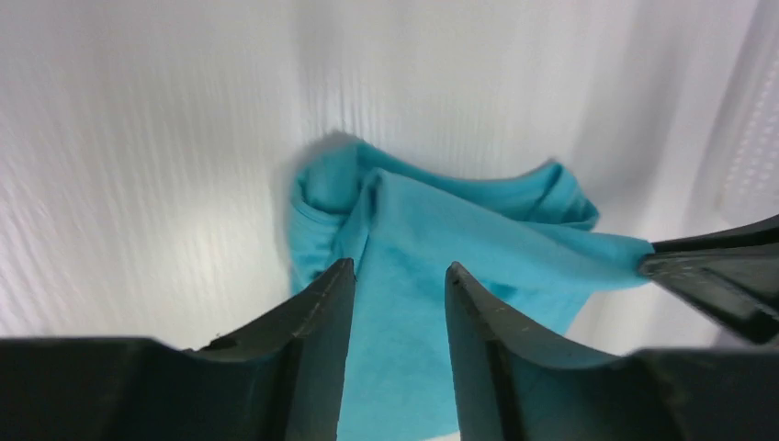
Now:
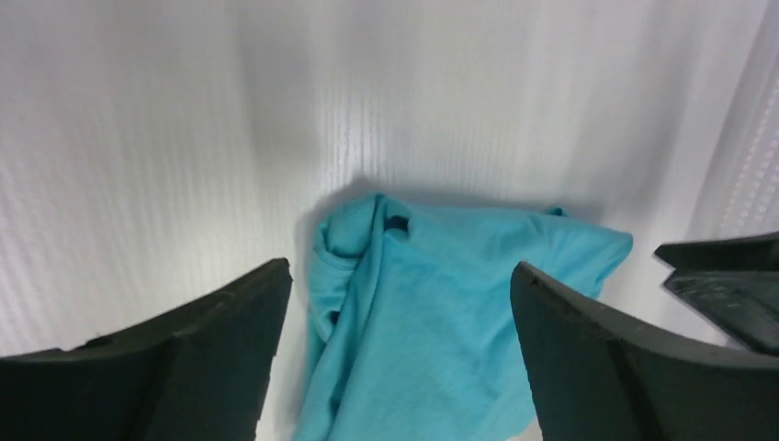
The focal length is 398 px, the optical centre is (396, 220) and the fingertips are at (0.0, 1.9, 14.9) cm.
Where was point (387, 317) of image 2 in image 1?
[376, 280]
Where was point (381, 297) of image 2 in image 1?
[370, 259]
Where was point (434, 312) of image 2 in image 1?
[426, 275]
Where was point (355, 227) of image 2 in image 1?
[337, 181]
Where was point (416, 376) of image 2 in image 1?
[408, 341]
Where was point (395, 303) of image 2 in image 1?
[384, 265]
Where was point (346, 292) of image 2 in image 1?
[331, 250]
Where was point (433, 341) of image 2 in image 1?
[427, 305]
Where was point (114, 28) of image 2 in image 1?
out of view
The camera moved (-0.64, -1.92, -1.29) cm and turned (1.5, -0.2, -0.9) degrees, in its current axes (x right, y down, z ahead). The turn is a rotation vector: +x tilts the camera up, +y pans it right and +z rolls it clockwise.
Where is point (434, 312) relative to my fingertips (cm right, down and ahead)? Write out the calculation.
In image 1: (426, 275)
Lens distortion: small
Without the rotation = (426, 275) rotated by (-1.5, 0.2, 0.9) degrees = (427, 286)
Disparity in y = 286 - 312 = -26 px
Pixels from centre = 286 - 220 = 66 px
Depth = (focal length * move down - pixels from centre * move ahead) / disparity = (398 * (-1.92) - 66 * (-1.29)) / (-26) = (-764.16 - (-85.14)) / (-26) = -679.02 / (-26) = 26.1 cm
Right of the camera = (x - centre x) * depth / focal length = (434 - 396) * 26.1 / 398 = 2.5 cm
Down from the camera = (y - centre y) * depth / focal length = (312 - 220) * 26.1 / 398 = 6.0 cm
From the fingertips = (right, down, depth) - fingertips = (2.5, 6.0, 26.1) - (0.0, 1.9, 14.9) = (2.5, 4.1, 11.2) cm
Between the fingers? no
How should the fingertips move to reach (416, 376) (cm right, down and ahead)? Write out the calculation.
In image 1: (408, 341)
Lens distortion: small
Without the rotation = (408, 341) rotated by (-1.5, 0.2, 0.9) degrees = (407, 353)
Disparity in y = 353 - 376 = -23 px
Pixels from centre = 353 - 220 = 133 px
Depth = (focal length * move down - pixels from centre * move ahead) / disparity = (398 * (-1.92) - 133 * (-1.29)) / (-23) = (-764.16 - (-171.57)) / (-23) = -592.59 / (-23) = 25.8 cm
Right of the camera = (x - centre x) * depth / focal length = (416 - 396) * 25.8 / 398 = 1.3 cm
Down from the camera = (y - centre y) * depth / focal length = (376 - 220) * 25.8 / 398 = 10.1 cm
From the fingertips = (right, down, depth) - fingertips = (1.3, 10.1, 25.8) - (0.0, 1.9, 14.9) = (1.3, 8.2, 10.9) cm
Between the fingers? no
